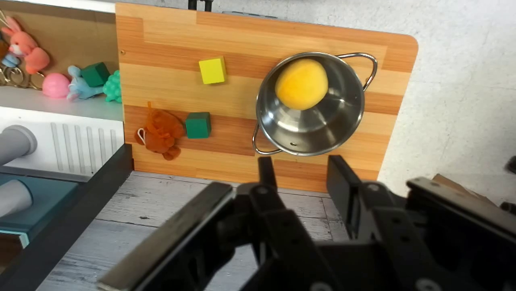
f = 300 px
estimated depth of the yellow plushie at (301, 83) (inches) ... 13.9
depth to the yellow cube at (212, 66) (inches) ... 14.8
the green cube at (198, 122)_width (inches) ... 1.3
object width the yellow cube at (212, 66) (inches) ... 1.3
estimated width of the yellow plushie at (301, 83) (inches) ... 2.5
